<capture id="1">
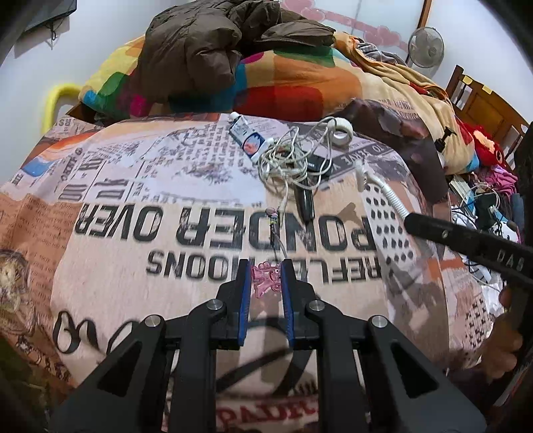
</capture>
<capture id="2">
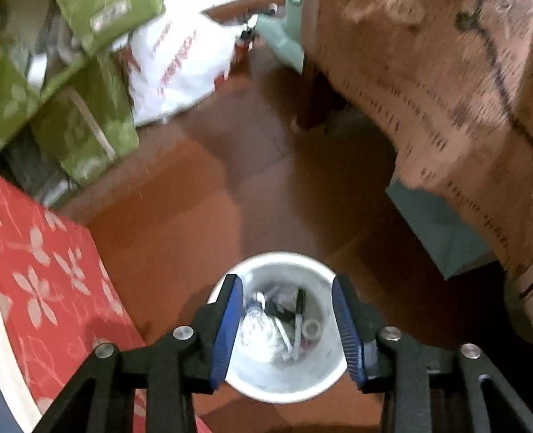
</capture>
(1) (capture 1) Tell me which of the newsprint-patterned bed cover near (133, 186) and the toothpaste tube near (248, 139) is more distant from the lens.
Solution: the toothpaste tube
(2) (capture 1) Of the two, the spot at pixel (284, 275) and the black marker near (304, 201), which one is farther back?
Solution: the black marker near (304, 201)
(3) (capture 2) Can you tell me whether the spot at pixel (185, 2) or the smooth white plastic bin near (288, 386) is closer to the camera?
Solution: the smooth white plastic bin near (288, 386)
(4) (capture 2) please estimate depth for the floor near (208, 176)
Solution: roughly 22.2 inches
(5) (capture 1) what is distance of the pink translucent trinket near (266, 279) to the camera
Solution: roughly 4.7 inches
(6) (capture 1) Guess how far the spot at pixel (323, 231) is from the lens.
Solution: roughly 7.2 inches
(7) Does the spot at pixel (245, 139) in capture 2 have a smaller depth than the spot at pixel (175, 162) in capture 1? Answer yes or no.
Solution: no
